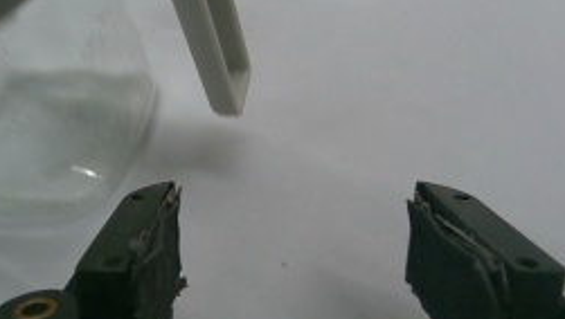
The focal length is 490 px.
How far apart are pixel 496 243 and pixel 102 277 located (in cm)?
5.9

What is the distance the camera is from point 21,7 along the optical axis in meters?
0.102

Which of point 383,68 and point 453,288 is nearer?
point 453,288

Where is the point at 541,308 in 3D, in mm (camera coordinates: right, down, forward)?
(36, 21, 70)

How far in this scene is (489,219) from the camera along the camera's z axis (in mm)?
85

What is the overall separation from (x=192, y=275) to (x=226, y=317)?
1.6cm

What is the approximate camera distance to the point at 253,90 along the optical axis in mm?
182

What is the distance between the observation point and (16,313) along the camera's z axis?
0.062 meters

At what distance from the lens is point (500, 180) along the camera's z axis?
0.490 ft

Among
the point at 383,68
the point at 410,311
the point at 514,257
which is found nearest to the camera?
the point at 514,257

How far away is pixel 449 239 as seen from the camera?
3.28 inches

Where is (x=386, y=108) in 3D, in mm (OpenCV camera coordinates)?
(35, -17, 171)

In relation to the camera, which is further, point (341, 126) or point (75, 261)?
point (341, 126)

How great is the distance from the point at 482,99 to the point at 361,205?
6.0cm

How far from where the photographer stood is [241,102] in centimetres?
14.1

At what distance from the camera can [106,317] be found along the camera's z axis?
6.8 cm

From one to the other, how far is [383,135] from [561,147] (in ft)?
0.175

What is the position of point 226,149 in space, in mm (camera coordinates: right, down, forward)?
(-19, -3, 164)

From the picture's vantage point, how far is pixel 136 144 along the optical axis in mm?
169

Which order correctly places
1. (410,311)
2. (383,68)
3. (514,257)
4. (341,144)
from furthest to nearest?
1. (383,68)
2. (341,144)
3. (410,311)
4. (514,257)

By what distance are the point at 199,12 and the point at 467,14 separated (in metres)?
0.127

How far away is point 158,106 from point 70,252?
62 millimetres

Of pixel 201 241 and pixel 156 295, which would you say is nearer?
pixel 156 295
